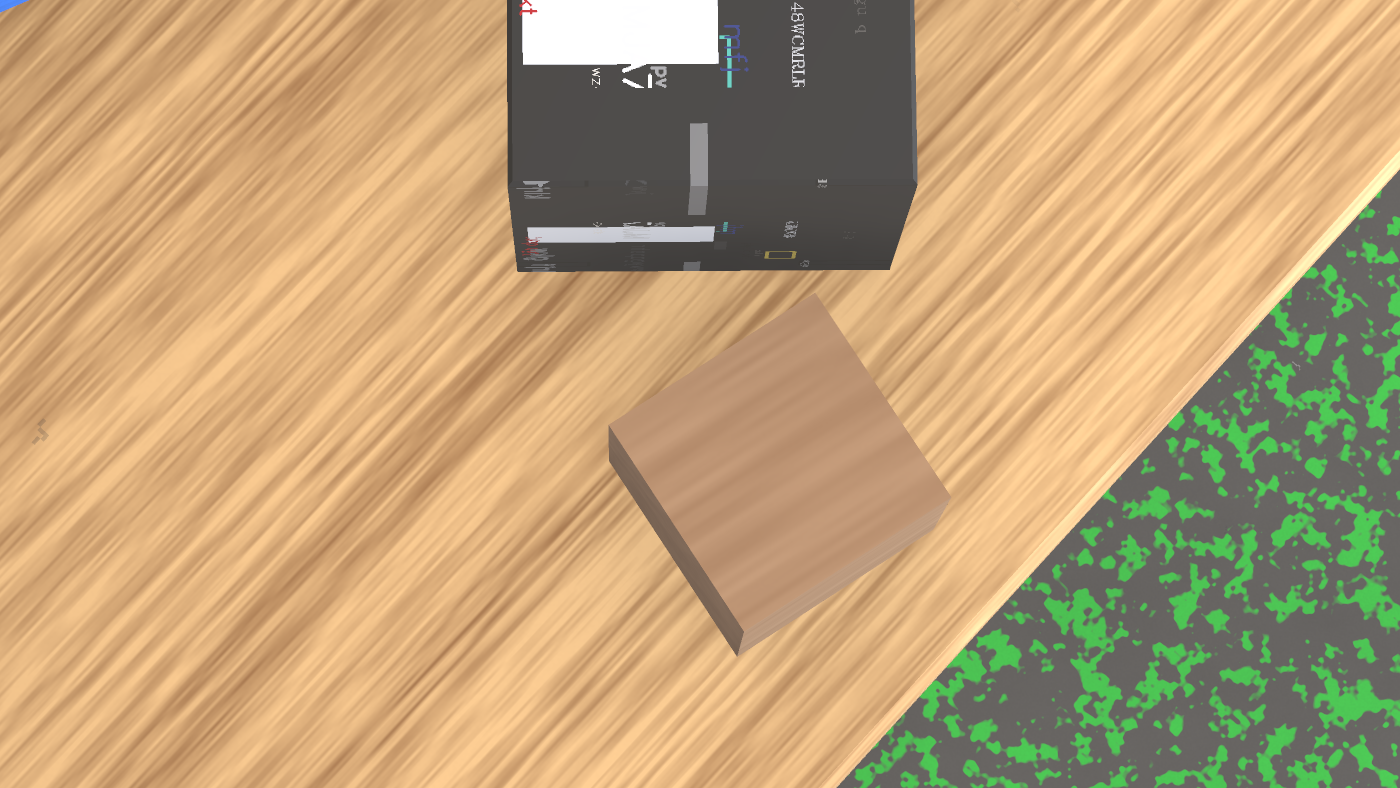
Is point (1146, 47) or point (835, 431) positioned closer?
point (835, 431)

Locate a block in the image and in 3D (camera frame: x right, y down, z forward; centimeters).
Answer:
[776, 474], at (1.3, 1.3, 72.3)

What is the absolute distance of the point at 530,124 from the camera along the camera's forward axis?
0.698 metres

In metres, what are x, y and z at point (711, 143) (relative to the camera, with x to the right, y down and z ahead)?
(0.002, -0.040, 0.698)

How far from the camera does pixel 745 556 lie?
72.0 centimetres

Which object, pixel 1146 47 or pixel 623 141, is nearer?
pixel 623 141

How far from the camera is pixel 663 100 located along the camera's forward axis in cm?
69.9

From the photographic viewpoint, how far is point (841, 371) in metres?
0.726

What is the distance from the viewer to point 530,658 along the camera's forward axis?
75.8 cm

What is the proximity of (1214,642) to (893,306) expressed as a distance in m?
0.647

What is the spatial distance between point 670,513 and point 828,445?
0.029 meters

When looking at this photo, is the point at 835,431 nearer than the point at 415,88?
Yes

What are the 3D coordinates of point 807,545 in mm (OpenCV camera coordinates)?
(18, 25, 721)

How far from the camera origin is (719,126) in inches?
27.51

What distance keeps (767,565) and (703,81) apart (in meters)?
0.082

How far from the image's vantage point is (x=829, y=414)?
2.377 ft

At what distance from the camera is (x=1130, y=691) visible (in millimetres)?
1393

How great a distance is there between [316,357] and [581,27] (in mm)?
97
